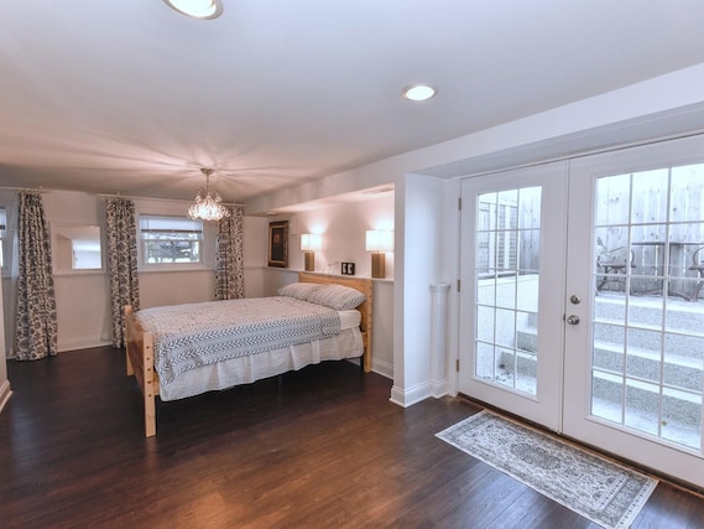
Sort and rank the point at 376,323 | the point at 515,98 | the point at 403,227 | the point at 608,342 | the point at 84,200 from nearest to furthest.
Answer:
the point at 515,98, the point at 608,342, the point at 403,227, the point at 376,323, the point at 84,200

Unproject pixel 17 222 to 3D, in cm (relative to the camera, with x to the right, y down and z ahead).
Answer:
(-414, -52, 460)

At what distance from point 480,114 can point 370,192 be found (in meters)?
1.68

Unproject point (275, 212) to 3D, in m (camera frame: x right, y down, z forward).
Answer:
(-1.17, -0.79, 5.59)

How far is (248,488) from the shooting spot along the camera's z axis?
7.04 feet

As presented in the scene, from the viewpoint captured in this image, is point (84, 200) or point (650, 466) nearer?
point (650, 466)

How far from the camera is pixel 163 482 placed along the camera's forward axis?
7.23 ft

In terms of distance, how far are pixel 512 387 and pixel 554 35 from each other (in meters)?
2.53

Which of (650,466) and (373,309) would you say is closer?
(650,466)

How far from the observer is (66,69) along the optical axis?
168 cm

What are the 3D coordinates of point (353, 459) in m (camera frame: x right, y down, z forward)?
(0.01, 1.30, 2.43)

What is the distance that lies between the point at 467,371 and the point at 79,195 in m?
5.42

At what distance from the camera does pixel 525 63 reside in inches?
63.2

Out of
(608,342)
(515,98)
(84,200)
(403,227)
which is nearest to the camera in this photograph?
(515,98)

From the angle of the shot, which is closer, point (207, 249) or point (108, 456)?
point (108, 456)

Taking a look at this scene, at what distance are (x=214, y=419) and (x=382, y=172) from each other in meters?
2.58

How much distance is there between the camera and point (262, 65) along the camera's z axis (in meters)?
1.63

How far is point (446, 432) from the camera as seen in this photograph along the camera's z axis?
2748 mm

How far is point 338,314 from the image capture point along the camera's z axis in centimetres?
387

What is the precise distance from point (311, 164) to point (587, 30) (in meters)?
2.47

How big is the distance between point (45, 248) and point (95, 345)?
146 cm

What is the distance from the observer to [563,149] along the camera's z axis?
2351 mm

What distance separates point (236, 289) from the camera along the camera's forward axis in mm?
6101
